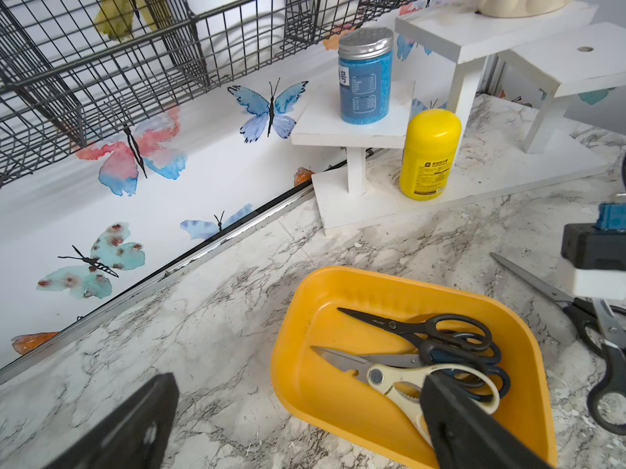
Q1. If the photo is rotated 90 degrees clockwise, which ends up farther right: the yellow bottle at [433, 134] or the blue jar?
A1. the blue jar

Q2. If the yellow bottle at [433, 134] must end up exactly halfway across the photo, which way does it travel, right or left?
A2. left

